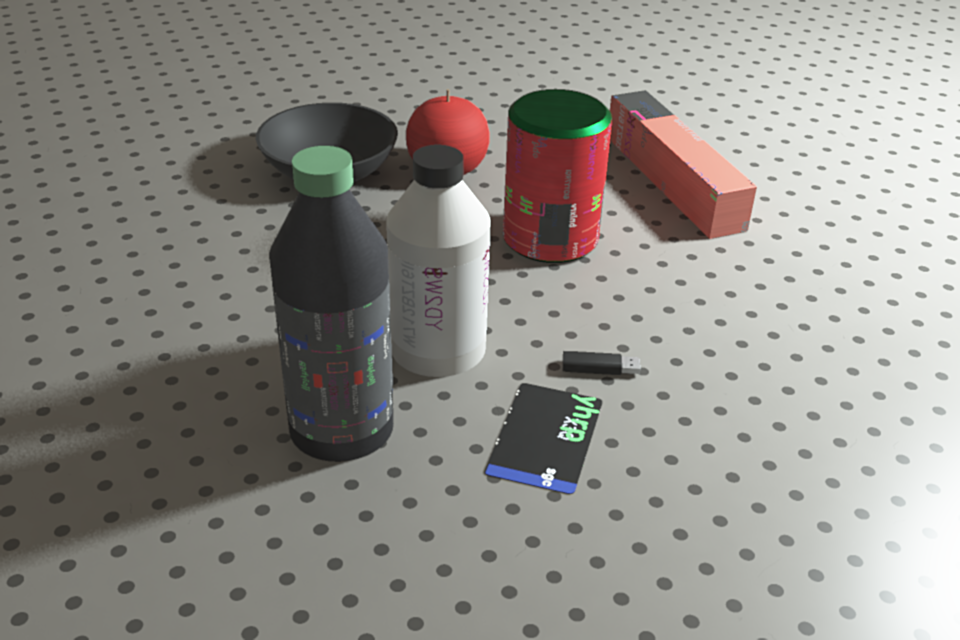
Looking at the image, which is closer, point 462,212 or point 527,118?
point 462,212

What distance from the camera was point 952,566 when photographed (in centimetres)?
57.4

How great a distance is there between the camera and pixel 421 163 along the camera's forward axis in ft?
2.04

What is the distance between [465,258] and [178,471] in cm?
20.9

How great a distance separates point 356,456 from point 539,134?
0.26m

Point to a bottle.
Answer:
(332, 314)

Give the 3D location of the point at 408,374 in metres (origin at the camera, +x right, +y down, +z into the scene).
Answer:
(-0.046, 0.035, 0.690)

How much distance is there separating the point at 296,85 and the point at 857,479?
65.4 centimetres

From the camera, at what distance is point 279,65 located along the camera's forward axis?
1.07 metres

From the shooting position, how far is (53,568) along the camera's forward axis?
55.8 cm

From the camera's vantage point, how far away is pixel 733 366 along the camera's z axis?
70.5 centimetres

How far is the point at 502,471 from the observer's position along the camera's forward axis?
2.039 feet

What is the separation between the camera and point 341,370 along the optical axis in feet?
1.92

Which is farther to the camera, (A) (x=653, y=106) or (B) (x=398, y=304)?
(A) (x=653, y=106)

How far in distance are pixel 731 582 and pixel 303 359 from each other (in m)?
0.26

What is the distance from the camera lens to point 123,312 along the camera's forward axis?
28.97 inches

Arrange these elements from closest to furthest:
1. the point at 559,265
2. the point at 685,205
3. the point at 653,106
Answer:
the point at 559,265 < the point at 685,205 < the point at 653,106

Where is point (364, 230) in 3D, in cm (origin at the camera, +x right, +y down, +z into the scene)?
(-6.0, -4.7, 55.7)
